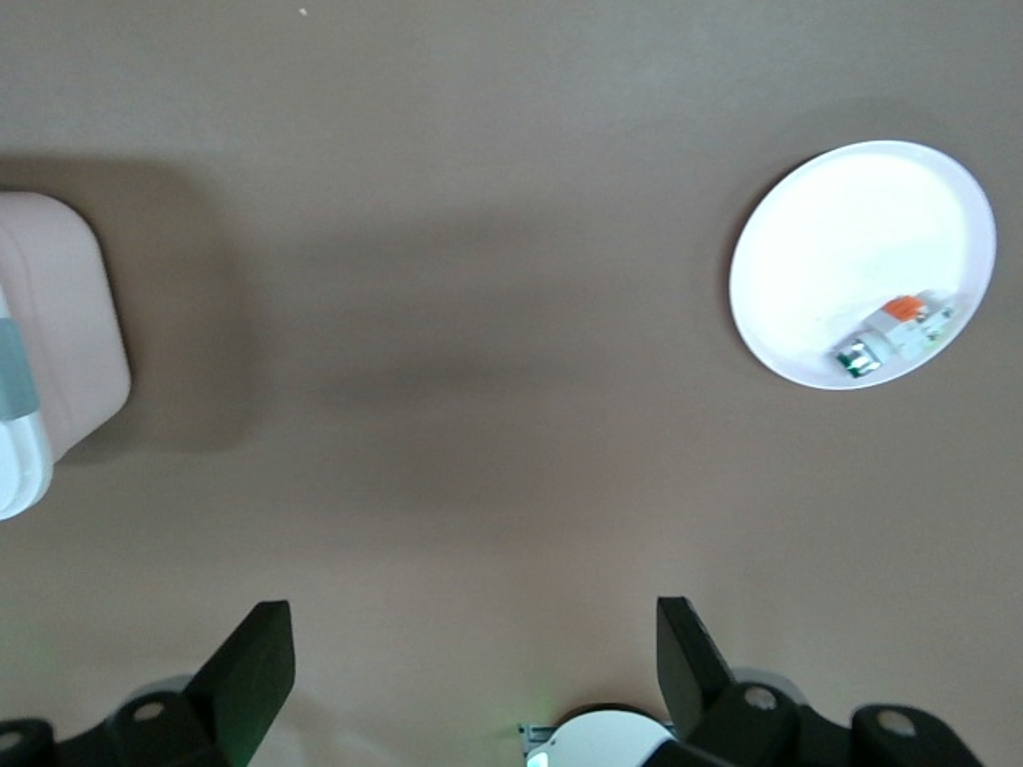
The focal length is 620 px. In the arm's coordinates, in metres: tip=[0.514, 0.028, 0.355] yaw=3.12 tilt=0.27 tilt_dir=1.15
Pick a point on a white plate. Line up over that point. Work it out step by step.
White plate: pixel (875, 222)
Where the gripper would land: (544, 299)
Gap right in the picture: about 0.244 m
Gap up in the picture: about 0.061 m
Picture right, in the arm's axes = (cos(yaw), sin(yaw)) = (cos(3.12), sin(3.12)) = (-1.000, 0.022)
Picture up, in the arm's axes = (-sin(yaw), cos(yaw)) = (-0.022, -1.000)
Move = gap right * picture right + gap up * picture up = 0.244 * (-1.000, 0.022) + 0.061 * (-0.022, -1.000) = (-0.245, -0.056) m
Goal = tip + move = (0.514, 0.028) + (-0.245, -0.056) = (0.269, -0.028) m
Distance to move = sqrt((-0.245)^2 + (-0.056)^2) = 0.251 m
Lined up already (within 0.02 m)? 0.251 >= 0.02, so no
